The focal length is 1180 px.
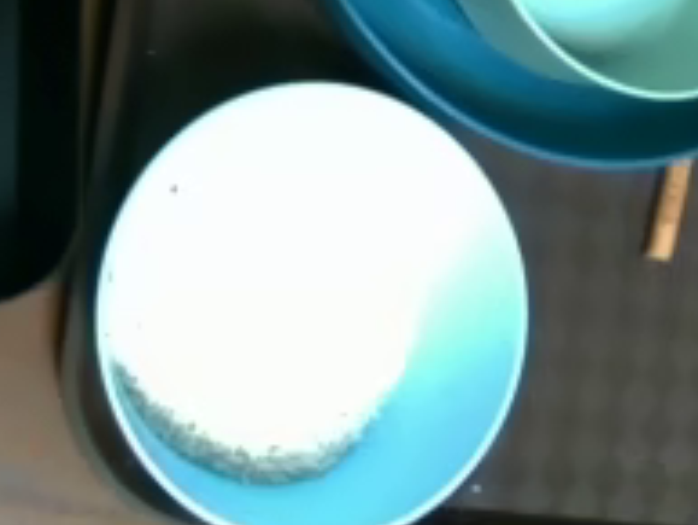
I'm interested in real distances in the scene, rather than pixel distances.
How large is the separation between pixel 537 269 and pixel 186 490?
0.144 meters

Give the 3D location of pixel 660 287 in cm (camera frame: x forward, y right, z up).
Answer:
(40.8, 10.0, -0.8)

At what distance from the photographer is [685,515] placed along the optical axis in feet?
1.352

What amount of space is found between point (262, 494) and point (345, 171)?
0.092 m

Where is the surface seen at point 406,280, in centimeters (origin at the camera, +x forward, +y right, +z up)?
(34.7, 1.5, -0.5)

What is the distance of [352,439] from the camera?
0.349 meters

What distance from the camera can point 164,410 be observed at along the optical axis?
325 mm

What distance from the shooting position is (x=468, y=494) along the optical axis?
0.377 metres

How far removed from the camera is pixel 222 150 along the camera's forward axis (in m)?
0.317

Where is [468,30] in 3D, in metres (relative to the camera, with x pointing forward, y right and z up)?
(0.373, 0.036, 0.072)

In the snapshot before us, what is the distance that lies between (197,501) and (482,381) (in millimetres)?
86

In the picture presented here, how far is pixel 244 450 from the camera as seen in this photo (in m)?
0.336

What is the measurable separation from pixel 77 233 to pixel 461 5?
139 mm

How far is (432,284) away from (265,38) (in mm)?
87

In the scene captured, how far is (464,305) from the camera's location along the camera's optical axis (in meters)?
0.341

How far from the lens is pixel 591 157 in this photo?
0.348 metres

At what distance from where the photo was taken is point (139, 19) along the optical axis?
328 mm

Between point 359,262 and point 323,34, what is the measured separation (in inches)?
2.77
